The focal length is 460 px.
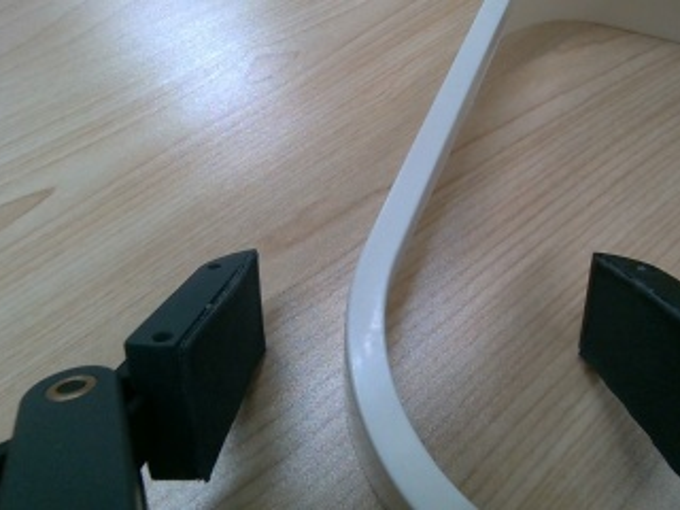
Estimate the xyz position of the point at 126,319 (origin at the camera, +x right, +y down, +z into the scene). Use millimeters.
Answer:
(-50, 15, 113)

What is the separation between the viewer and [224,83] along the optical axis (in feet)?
0.493

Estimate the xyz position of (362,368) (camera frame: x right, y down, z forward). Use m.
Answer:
(0.004, 0.018, 0.071)

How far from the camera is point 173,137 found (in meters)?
0.140

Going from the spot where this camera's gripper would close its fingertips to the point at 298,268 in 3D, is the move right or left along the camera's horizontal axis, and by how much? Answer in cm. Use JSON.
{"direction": "left", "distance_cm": 3.0}

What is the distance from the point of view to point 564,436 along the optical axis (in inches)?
3.62

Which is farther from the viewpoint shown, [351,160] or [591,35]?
[591,35]

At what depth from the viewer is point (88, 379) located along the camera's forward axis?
65 millimetres

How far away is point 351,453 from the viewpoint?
9.5 centimetres

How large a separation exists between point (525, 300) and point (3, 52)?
18.4 cm

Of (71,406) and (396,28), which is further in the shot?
(396,28)

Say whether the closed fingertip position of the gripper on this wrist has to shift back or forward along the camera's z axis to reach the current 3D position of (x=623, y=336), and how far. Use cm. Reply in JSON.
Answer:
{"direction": "back", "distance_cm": 3.7}

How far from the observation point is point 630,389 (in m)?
0.074

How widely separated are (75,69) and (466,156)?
0.425ft

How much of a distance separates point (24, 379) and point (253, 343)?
0.055m

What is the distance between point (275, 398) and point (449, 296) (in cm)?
4.6

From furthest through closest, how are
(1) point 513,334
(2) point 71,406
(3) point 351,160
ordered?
(3) point 351,160 > (1) point 513,334 > (2) point 71,406

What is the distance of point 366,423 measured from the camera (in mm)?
68

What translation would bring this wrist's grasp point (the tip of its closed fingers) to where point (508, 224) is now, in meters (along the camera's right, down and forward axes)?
(0.024, -0.016, 0.005)

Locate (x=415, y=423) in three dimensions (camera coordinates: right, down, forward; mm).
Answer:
(16, 36, 96)

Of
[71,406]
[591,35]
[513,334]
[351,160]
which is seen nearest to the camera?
[71,406]

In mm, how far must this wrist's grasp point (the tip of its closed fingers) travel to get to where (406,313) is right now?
9

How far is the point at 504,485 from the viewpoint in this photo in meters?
0.089

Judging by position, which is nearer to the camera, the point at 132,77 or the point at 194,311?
the point at 194,311

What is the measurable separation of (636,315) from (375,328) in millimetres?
43

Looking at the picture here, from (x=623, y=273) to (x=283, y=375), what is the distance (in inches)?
2.81

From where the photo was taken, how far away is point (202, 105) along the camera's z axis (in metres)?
0.146
